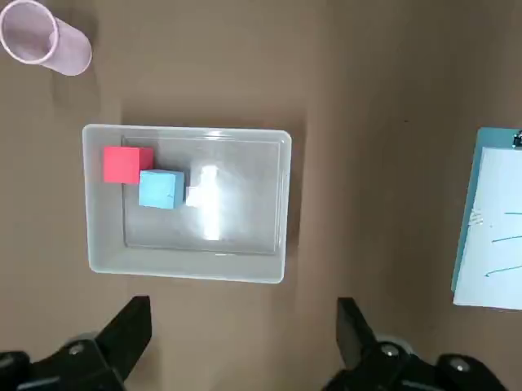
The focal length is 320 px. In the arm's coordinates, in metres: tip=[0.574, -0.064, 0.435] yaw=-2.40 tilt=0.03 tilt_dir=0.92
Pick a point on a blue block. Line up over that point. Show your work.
Blue block: at (161, 187)
Spot straight below the gripper: (268, 196)
Gap right in the picture ≈ -0.178 m
Gap up in the picture ≈ 0.022 m
Picture right, in the arm's axes = (cos(yaw), sin(yaw)) = (cos(-2.40), sin(-2.40)) = (-0.737, -0.675)
Picture up, in the arm's axes = (-sin(yaw), cos(yaw)) = (0.675, -0.737)
Move = gap right · picture right + gap up · picture up = -0.178 · (-0.737, -0.675) + 0.022 · (0.675, -0.737) = (0.146, 0.104) m
Target = tip + move = (0.574, -0.064) + (0.146, 0.104) = (0.720, 0.040) m
Length of the move = √(0.146² + 0.104²) = 0.179 m
Lined up before moving (within 0.02 m)? 0.179 ≥ 0.02, so no
